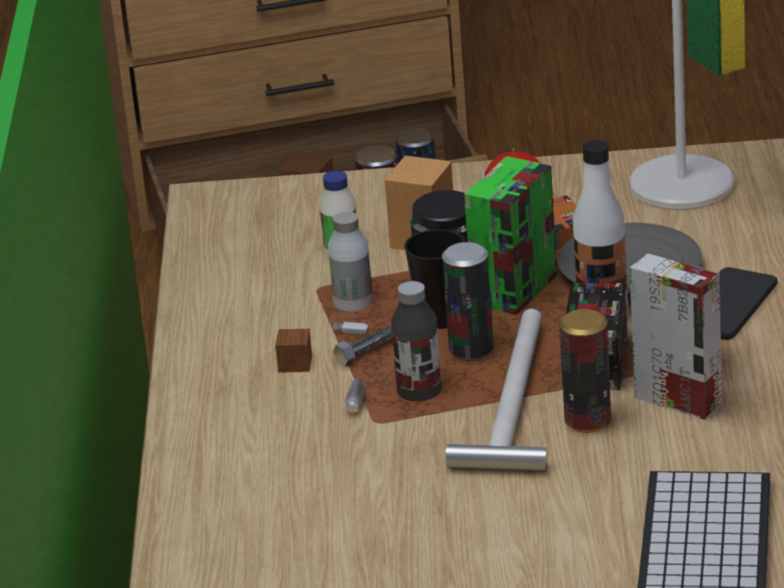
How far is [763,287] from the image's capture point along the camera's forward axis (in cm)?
346.4

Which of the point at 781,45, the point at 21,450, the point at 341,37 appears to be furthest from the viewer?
the point at 781,45

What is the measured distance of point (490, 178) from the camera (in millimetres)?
3445

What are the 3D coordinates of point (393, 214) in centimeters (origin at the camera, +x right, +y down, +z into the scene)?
(0.2, -9.9, 360.5)

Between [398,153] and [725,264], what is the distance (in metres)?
1.505

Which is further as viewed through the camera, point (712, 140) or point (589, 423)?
point (712, 140)

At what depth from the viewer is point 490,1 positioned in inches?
227.50

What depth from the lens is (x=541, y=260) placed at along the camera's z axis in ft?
11.461

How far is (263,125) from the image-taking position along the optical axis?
4997 mm

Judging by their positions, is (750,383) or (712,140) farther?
(712,140)

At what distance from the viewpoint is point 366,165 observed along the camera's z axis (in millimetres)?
4925

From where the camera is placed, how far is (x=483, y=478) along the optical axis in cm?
316.5

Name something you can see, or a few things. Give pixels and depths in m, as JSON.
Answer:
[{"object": "plug", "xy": [354, 395], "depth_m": 3.297}]

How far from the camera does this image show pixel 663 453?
3.183 metres

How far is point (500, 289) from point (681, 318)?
33.3 cm

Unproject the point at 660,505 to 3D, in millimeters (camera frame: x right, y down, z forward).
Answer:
(285, 224, 3067)

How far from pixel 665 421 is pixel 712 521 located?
228 mm

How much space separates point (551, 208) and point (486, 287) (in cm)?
19.4
